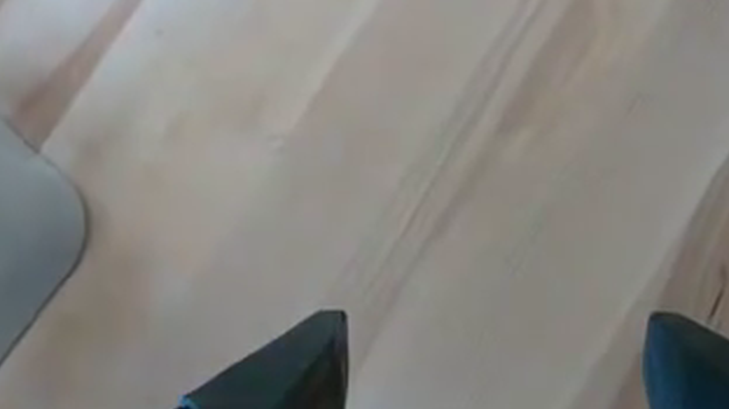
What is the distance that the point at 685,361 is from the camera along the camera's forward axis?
89 millimetres

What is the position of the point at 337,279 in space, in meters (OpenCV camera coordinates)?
(-0.009, 0.026, 0.267)

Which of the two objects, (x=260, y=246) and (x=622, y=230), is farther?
(x=260, y=246)

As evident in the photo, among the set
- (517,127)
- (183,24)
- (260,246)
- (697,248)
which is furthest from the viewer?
(183,24)

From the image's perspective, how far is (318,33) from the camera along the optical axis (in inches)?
11.40

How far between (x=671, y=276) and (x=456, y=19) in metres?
0.118

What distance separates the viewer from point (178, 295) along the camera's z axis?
0.932ft

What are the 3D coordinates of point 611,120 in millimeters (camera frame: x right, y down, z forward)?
(83, -28, 249)

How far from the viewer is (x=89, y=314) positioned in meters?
0.294

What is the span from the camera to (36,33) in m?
0.329

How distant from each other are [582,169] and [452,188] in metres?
0.045

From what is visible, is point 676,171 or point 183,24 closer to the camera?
point 676,171

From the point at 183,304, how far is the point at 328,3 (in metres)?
0.124

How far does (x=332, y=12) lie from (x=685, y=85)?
131 millimetres

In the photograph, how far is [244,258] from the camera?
0.916 ft

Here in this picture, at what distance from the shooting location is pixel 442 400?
0.810ft

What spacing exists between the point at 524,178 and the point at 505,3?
0.065 meters

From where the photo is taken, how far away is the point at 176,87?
0.995 ft

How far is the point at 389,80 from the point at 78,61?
13.2 centimetres

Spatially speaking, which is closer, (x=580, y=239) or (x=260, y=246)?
(x=580, y=239)

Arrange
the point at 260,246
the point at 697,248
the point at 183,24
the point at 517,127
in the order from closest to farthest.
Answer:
1. the point at 697,248
2. the point at 517,127
3. the point at 260,246
4. the point at 183,24

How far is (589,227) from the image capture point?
0.244m

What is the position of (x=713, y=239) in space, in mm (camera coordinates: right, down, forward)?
(112, 11, 231)
